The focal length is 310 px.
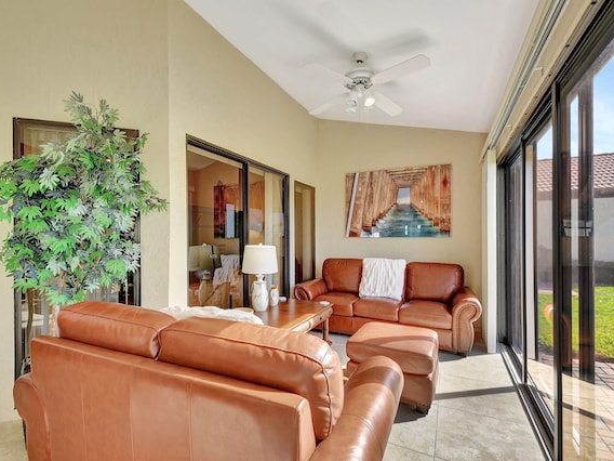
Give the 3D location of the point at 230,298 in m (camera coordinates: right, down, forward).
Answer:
(-0.84, 0.74, 3.39)

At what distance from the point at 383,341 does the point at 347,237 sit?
8.83ft

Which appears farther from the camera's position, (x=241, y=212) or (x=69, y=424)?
(x=241, y=212)

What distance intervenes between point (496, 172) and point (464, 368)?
2107 millimetres

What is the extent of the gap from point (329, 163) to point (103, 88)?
335 cm

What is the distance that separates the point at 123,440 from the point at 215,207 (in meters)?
2.25

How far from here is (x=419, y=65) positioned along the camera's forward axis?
2.25 metres

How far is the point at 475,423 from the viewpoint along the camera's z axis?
214 centimetres

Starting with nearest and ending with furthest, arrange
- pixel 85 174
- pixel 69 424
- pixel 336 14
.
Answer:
pixel 69 424
pixel 85 174
pixel 336 14

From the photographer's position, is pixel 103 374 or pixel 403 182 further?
pixel 403 182

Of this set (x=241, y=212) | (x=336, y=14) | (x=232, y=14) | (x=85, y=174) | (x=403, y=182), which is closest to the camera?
(x=85, y=174)

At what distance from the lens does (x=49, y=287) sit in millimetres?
1845

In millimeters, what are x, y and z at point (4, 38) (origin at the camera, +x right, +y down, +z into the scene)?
(-2158, -1369, 2202)

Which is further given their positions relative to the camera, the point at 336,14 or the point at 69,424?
the point at 336,14

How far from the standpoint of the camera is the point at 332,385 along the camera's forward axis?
1.01 metres

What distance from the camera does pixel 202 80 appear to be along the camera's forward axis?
113 inches

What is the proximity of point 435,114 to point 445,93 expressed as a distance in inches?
25.4

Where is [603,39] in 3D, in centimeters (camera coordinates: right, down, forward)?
(114, -73, 120)

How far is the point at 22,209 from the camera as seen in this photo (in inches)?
64.0

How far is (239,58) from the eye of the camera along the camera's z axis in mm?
3368

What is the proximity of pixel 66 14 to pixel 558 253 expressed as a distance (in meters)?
3.65

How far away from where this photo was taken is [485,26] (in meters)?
2.03

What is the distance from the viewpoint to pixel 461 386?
8.72ft
